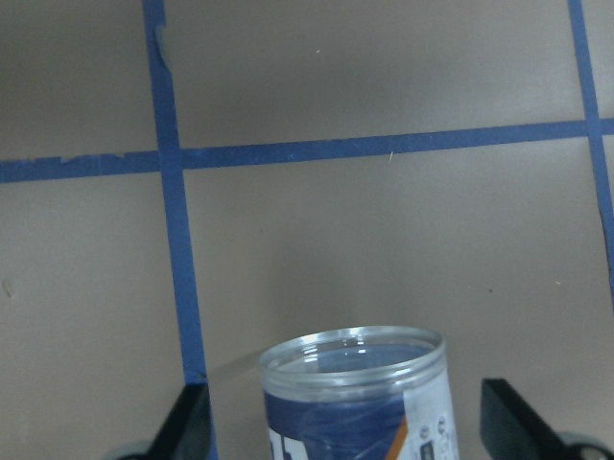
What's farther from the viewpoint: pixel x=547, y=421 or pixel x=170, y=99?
Pixel x=547, y=421
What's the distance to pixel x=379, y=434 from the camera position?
7.5 inches
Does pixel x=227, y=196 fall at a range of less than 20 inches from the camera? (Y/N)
Y
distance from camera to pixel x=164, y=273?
8.0 inches
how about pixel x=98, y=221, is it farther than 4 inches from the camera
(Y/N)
Y
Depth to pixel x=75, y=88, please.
7.9 inches
